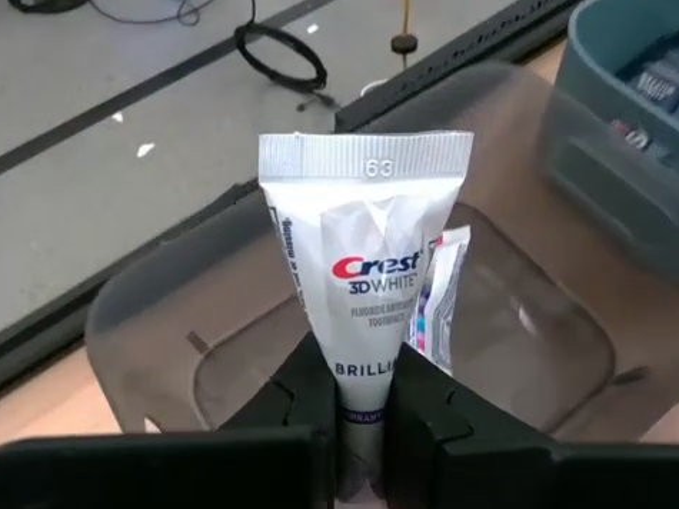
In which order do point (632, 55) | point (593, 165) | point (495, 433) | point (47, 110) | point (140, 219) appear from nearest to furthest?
point (495, 433) → point (593, 165) → point (632, 55) → point (140, 219) → point (47, 110)

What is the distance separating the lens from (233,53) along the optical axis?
1563 millimetres

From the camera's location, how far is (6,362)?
0.199m

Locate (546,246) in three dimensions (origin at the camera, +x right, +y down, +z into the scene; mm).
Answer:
(106, -4, 244)

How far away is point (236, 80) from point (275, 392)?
158.3cm

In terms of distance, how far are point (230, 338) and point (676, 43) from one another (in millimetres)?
301

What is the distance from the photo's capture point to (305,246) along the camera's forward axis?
76mm

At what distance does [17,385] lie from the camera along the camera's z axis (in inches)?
8.21

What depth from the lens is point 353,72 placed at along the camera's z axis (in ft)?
4.970

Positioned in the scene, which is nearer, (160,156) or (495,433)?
(495,433)

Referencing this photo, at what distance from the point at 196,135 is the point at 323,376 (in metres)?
1.440

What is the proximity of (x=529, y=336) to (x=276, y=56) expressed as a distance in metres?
1.455

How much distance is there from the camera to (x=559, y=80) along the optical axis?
0.219m

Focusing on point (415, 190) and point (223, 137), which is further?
point (223, 137)

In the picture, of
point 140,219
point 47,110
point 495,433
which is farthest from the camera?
point 47,110

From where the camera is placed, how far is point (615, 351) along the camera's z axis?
0.721 ft

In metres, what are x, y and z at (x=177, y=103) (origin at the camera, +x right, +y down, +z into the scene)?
(-0.520, -0.485, 1.457)

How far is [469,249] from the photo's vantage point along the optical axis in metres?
0.244

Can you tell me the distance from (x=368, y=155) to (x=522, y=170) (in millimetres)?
198

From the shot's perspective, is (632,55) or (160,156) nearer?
(632,55)

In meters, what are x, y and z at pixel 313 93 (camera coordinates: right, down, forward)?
(-0.084, -0.510, 1.472)

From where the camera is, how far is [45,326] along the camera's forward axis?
0.675 ft

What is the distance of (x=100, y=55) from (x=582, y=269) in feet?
5.917
